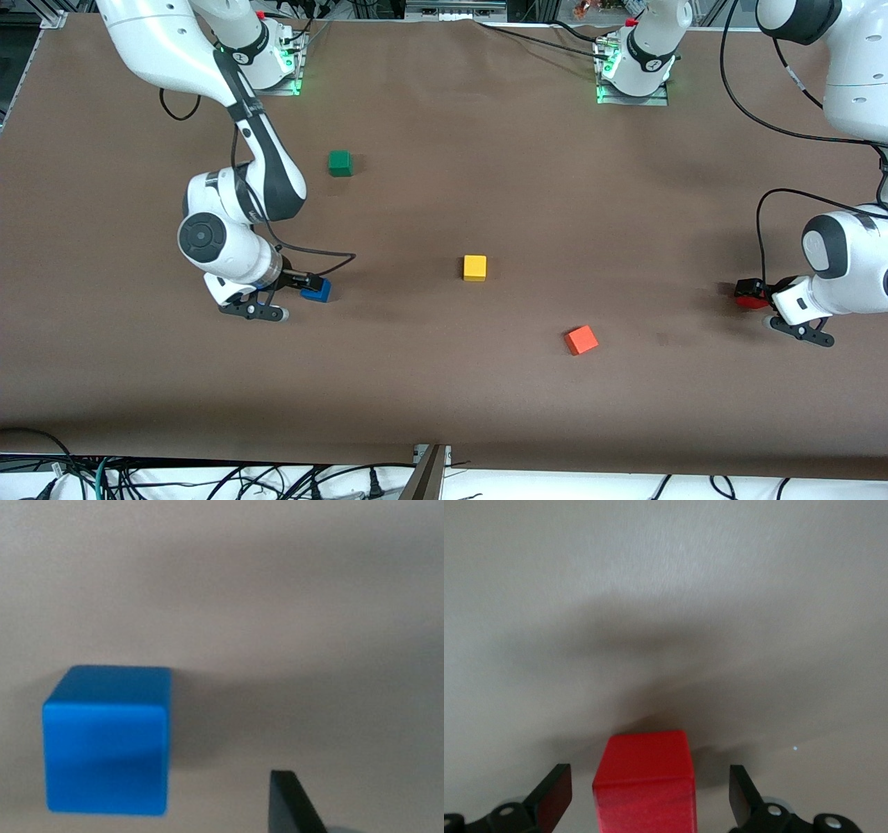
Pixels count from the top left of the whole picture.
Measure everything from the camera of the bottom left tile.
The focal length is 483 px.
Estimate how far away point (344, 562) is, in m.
0.220
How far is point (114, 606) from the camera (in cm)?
22.8
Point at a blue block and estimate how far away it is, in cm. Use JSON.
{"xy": [108, 738], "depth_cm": 18.9}
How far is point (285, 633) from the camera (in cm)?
22.7
